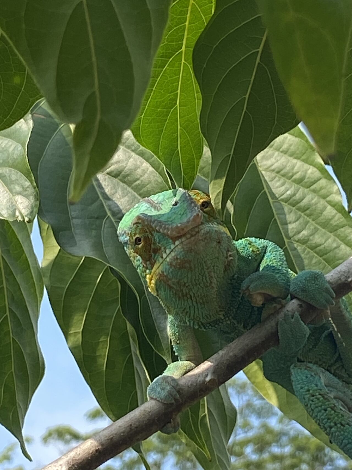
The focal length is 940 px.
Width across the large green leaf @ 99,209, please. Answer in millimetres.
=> About 58 mm.
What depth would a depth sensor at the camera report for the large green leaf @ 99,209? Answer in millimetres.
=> About 435 mm.
